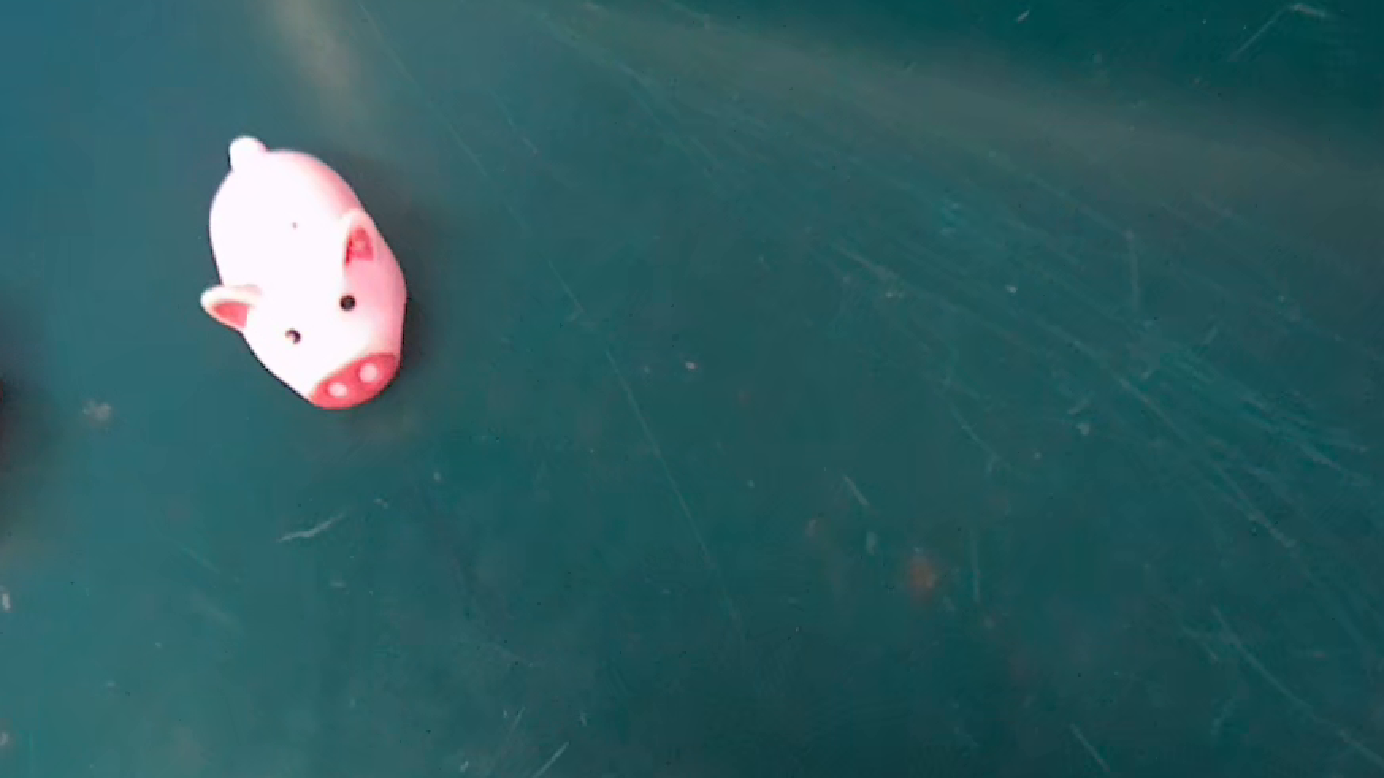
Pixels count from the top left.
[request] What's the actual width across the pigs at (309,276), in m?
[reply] 0.031 m.
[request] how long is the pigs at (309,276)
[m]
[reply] 0.046 m.
